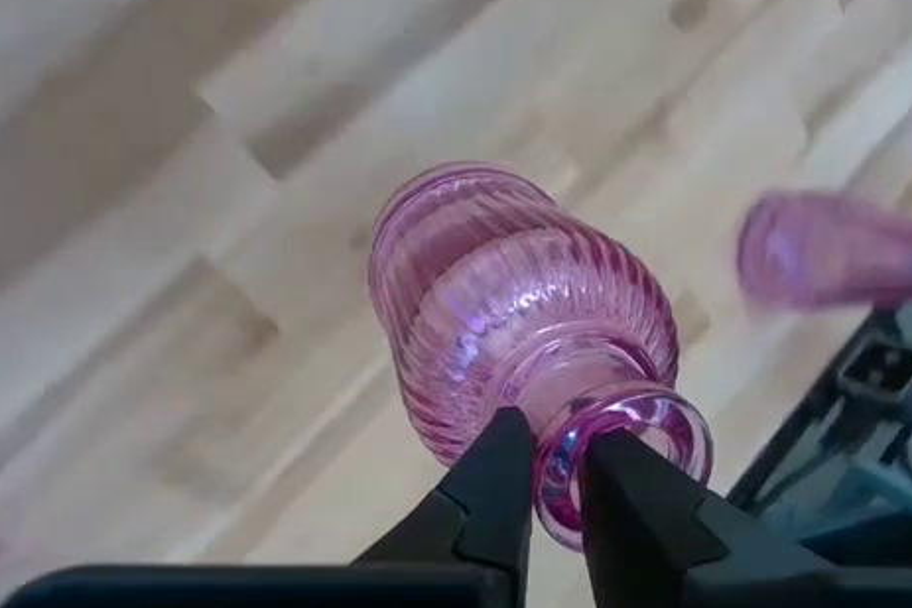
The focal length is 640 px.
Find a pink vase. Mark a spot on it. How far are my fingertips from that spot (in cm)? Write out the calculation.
Where the fingertips would meet: pixel (562, 441), depth ~ 11.0 cm
Pink vase: pixel (522, 307), depth ~ 11.9 cm
Ahead = object depth - fingertip depth = 11.9 - 11.0 = 0.9 cm
Right of the fingertips ~ -0.6 cm
Down from the fingertips ~ -2.3 cm
Total distance = sqrt(ahead**2 + right**2 + down**2) = sqrt(0.9**2 + (-0.6)**2 + (-2.3)**2) = 2.5 cm
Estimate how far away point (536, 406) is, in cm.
10.9
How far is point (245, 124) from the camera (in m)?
0.243
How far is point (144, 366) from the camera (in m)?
0.242
